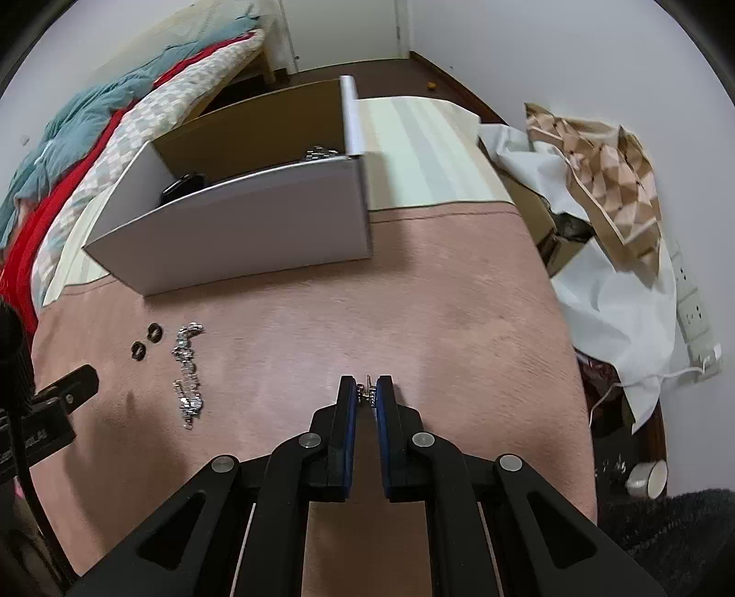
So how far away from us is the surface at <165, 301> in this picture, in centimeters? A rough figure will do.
About 17 cm from the camera.
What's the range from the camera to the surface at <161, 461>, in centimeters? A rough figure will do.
Looks like 12 cm.
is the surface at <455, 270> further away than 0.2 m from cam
No.
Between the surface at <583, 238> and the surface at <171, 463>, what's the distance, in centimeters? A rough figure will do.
Somewhere around 72 cm.
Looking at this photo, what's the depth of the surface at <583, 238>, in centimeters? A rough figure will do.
Roughly 46 cm.
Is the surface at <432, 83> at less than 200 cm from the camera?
Yes.
